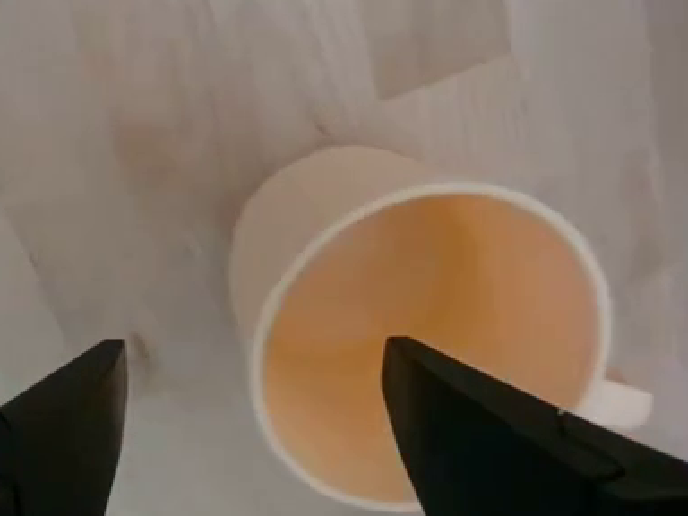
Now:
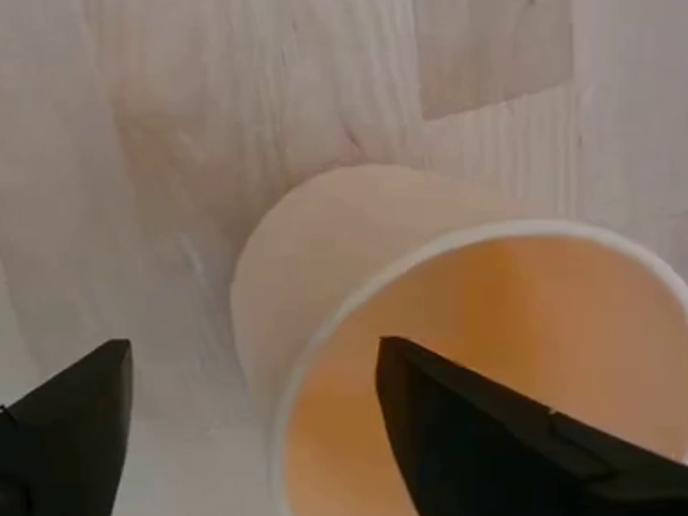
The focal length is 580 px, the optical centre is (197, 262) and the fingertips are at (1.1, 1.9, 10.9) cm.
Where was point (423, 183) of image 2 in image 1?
[375, 158]
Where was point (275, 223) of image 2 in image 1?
[255, 210]
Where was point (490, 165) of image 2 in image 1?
[444, 133]
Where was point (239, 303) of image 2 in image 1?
[235, 284]
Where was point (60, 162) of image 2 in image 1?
[72, 177]
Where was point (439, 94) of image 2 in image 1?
[391, 76]
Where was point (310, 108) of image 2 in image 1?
[279, 104]
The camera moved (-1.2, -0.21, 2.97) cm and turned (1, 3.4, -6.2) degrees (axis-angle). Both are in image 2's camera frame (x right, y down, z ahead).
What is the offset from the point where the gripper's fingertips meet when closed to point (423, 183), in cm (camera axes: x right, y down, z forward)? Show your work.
In image 1: (375, 158)
Lens distortion: small
Corrected for the turn = (375, 158) rotated by (-1, -3.4, 6.2) degrees = (347, 188)
Disparity in x = 347 - 423 = -76 px
Pixels from centre = 347 - 197 = 150 px
Depth = (focal length * move right - pixels from centre * move ahead) / disparity = (580 * (-1.2) - 150 * 2.97) / (-76) = (-696 - 445.5) / (-76) = -1141.5 / (-76) = 15.0 cm
Right of the camera = (x - centre x) * depth / focal length = (423 - 197) * 15.0 / 580 = 5.8 cm
Down from the camera = (y - centre y) * depth / focal length = (183 - 262) * 15.0 / 580 = -2.0 cm
Offset = (right, down, depth) - fingertips = (5.8, -2.0, 15.0) - (1.1, 1.9, 10.9) = (4.7, -3.9, 4.1) cm
Would closing now pinch that exact spot? no
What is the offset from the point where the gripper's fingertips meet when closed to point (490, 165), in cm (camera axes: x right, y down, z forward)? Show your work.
In image 1: (444, 133)
Lens distortion: small
Corrected for the turn = (444, 133) rotated by (-1, -3.4, 6.2) degrees = (415, 171)
Disparity in x = 415 - 490 = -75 px
Pixels from centre = 415 - 197 = 218 px
Depth = (focal length * move right - pixels from centre * move ahead) / disparity = (580 * (-1.2) - 218 * 2.97) / (-75) = (-696 - 647.46) / (-75) = -1343.46 / (-75) = 17.9 cm
Right of the camera = (x - centre x) * depth / focal length = (490 - 197) * 17.9 / 580 = 9.0 cm
Down from the camera = (y - centre y) * depth / focal length = (165 - 262) * 17.9 / 580 = -3.0 cm
Offset = (right, down, depth) - fingertips = (9.0, -3.0, 17.9) - (1.1, 1.9, 10.9) = (7.9, -4.9, 7.0) cm
Would closing now pinch that exact spot? no
